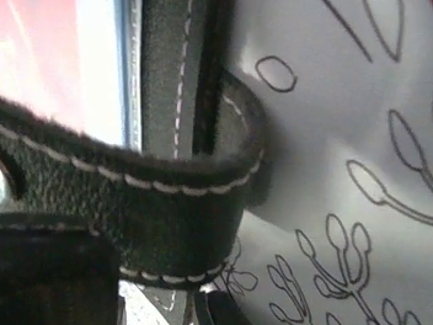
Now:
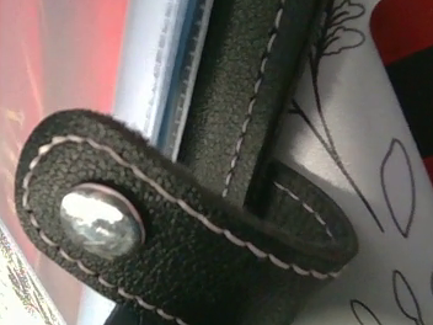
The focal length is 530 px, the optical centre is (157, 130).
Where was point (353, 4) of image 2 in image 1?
out of view
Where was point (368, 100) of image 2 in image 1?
out of view
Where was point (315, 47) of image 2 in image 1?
out of view
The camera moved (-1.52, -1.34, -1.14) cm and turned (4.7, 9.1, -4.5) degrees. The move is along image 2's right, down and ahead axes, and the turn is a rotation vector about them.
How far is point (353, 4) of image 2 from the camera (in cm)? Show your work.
Match in image 1: out of view, so can't triangulate
Depth ≈ 6.0 cm
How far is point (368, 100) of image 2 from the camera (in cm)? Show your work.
Match in image 1: out of view, so can't triangulate
Depth ≈ 6.1 cm
